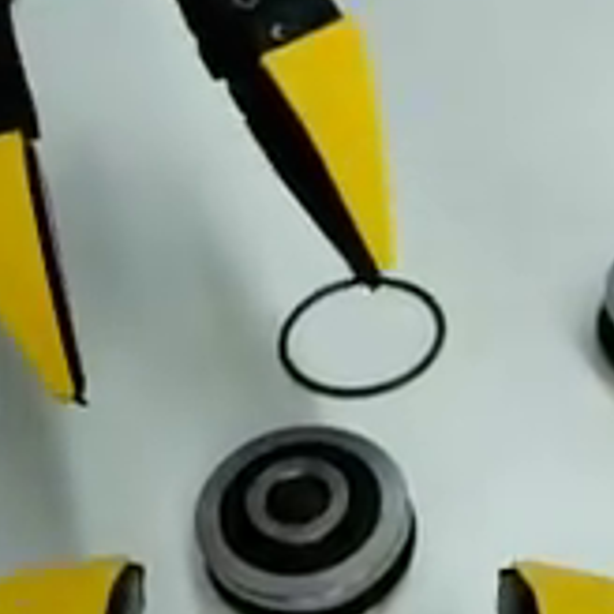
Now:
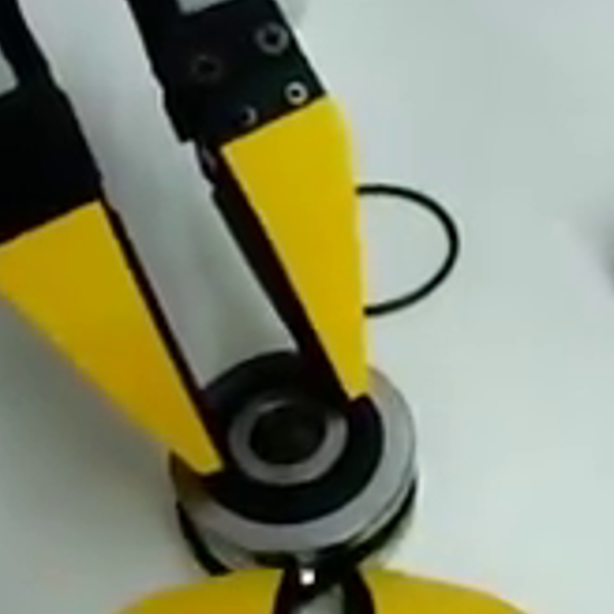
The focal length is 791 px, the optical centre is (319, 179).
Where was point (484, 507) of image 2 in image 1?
[473, 561]
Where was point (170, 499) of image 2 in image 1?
[198, 561]
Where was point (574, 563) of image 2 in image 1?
hidden
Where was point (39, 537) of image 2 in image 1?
hidden
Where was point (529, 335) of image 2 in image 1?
[510, 407]
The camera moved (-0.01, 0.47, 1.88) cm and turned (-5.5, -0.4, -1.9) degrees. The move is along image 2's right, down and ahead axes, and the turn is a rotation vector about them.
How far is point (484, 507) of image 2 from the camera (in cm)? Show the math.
Same point in image 1: (473, 561)
Lens distortion: too large to triangulate
Depth by eye ≈ 13.0 cm
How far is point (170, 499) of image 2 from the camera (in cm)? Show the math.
Same point in image 1: (198, 561)
Lens distortion: too large to triangulate
Depth by eye ≈ 13.9 cm
